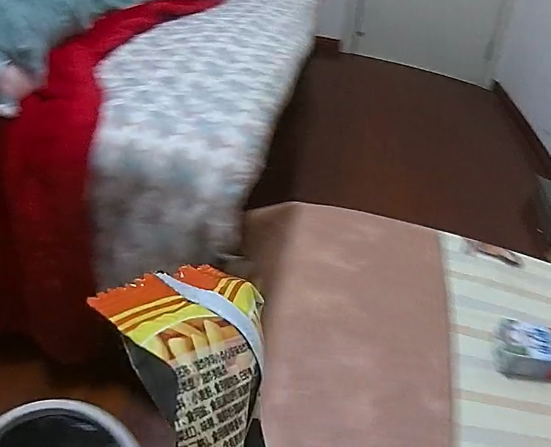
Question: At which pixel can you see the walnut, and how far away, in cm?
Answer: Walnut not visible

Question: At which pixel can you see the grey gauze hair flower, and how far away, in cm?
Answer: No grey gauze hair flower in this image

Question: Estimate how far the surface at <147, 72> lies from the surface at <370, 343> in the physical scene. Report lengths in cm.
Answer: 64.8

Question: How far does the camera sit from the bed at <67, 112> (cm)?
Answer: 58.9

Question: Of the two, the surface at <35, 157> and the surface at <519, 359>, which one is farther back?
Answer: surface at <35, 157>

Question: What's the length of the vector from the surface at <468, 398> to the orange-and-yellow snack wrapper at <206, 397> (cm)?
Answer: 39.9

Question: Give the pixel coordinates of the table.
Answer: <352, 346>

